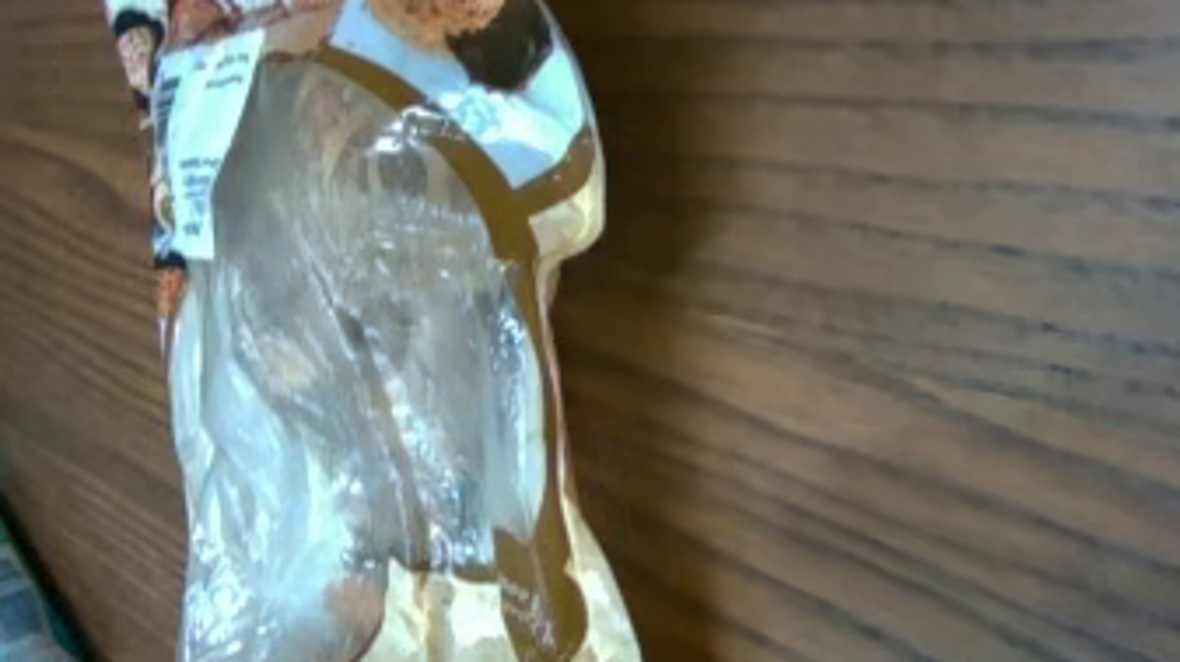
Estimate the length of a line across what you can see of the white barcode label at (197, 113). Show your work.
Real span ≈ 3.3 cm
Opposite edges: (172, 228), (213, 43)
Apparent span = √((213 - 172)² + (228 - 43)²) = 189 px
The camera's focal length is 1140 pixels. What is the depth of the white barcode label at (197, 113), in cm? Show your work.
Depth = focal length · real span / apparent span = 1140 · 3.3 / 189 = 19.9 cm
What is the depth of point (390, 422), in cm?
17.7
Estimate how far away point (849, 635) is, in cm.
16.3
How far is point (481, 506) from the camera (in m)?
0.17
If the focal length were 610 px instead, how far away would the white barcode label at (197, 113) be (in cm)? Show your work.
Depth = focal length · real span / apparent span = 610 · 3.3 / 189 = 10.7 cm
